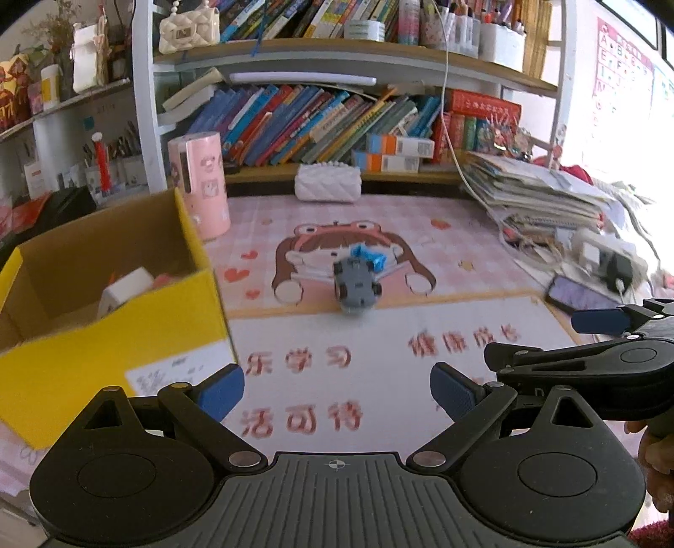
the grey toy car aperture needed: 4.4 cm
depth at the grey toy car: 31.4 cm
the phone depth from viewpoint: 36.1 cm
